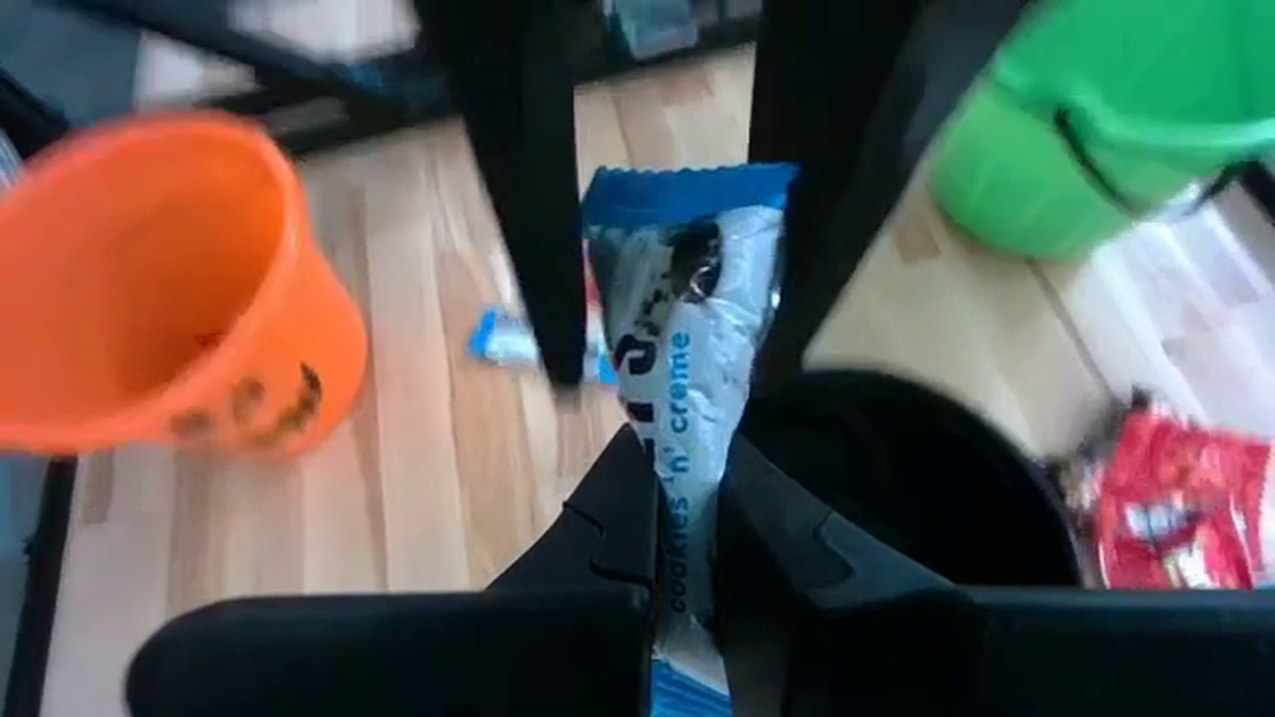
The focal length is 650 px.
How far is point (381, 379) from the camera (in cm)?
39.4
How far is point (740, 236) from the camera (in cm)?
8.6
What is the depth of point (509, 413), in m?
0.376
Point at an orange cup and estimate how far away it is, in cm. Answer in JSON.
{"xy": [184, 341], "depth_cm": 37.6}
